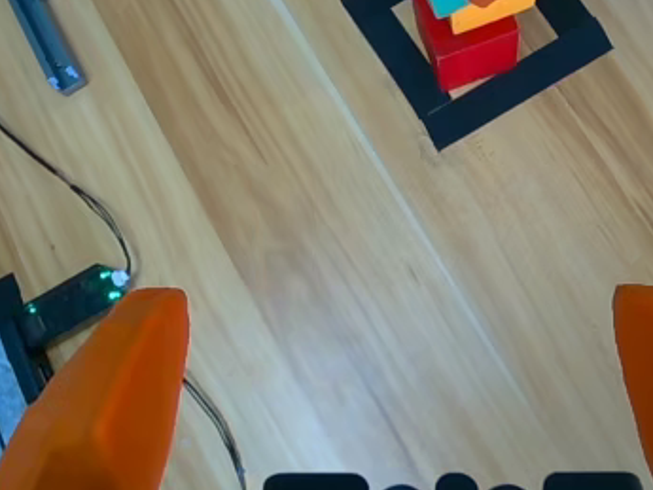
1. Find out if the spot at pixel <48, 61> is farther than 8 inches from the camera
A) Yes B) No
A) Yes
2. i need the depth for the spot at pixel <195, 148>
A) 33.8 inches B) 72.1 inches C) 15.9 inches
C) 15.9 inches
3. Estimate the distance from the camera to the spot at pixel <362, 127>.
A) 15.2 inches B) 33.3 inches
A) 15.2 inches
